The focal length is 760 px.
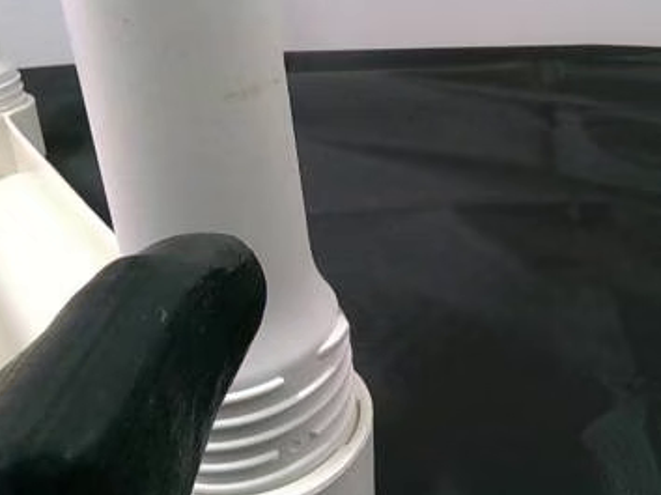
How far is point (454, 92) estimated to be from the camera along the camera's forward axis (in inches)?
21.93

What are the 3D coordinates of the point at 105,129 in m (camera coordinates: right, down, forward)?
(-0.044, -0.023, 0.154)

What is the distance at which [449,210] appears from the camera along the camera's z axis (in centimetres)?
37.8

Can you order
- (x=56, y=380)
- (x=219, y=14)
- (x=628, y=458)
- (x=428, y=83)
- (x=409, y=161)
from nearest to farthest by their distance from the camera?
(x=56, y=380) → (x=219, y=14) → (x=628, y=458) → (x=409, y=161) → (x=428, y=83)

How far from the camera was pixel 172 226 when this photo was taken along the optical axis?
156 mm

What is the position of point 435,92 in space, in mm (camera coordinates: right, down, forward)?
(80, -117, 561)

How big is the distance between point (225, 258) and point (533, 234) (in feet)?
0.910

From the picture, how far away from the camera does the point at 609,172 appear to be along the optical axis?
40.6cm

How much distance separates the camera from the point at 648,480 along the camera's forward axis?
0.206m

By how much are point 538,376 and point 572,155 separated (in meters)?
0.212

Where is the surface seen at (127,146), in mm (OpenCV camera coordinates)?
(-39, -20, 152)

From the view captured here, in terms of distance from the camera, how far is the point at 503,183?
0.400 metres

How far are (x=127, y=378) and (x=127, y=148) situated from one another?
9.2 cm

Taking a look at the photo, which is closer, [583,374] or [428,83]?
[583,374]

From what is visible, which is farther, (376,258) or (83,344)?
(376,258)

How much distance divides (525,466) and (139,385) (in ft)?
0.576

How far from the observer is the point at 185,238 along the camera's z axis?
9.6 centimetres

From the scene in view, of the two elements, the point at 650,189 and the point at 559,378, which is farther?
the point at 650,189

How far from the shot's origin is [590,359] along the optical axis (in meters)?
0.259

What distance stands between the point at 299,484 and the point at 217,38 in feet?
0.324

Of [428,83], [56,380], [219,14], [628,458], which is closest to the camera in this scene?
[56,380]

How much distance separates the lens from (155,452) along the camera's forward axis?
7.1 centimetres

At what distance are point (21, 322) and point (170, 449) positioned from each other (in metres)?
0.255
